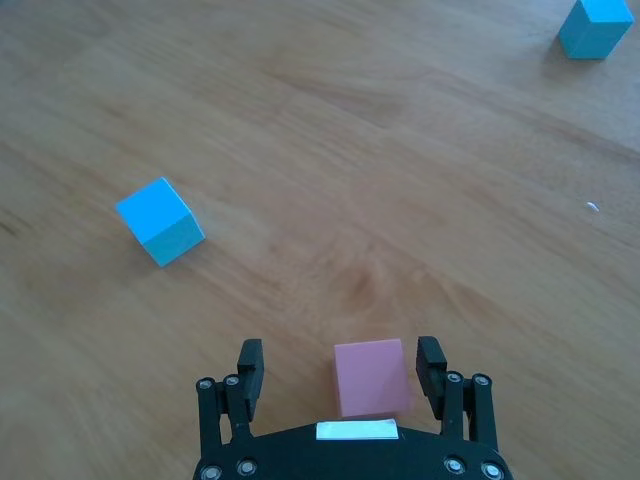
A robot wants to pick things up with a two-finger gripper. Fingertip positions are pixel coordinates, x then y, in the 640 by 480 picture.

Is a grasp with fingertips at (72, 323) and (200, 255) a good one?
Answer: No

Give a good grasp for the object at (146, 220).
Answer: [[126, 256], [206, 205]]

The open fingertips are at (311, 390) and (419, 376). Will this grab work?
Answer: Yes

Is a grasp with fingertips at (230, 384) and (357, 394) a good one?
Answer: No

